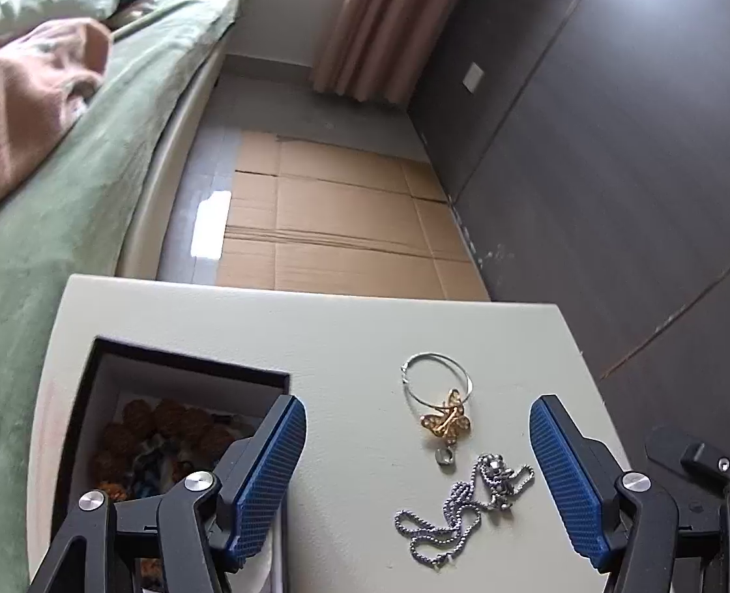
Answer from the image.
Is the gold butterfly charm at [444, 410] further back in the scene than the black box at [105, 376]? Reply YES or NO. YES.
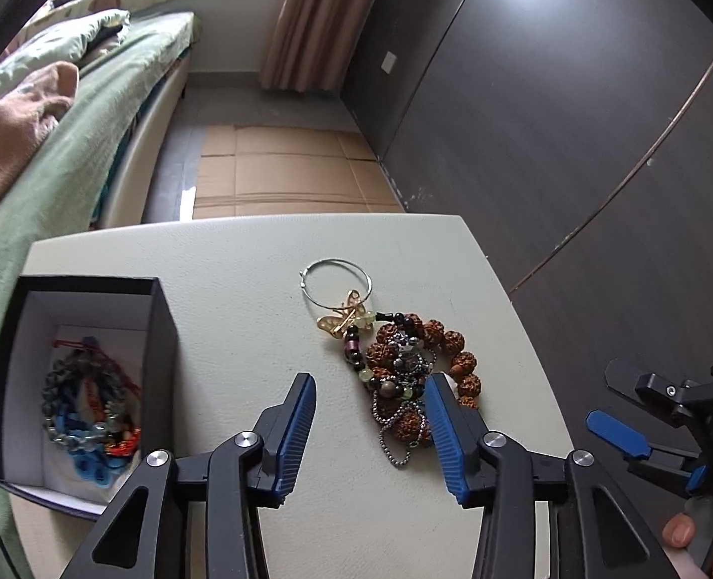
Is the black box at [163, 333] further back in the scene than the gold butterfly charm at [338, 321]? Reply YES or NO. NO.
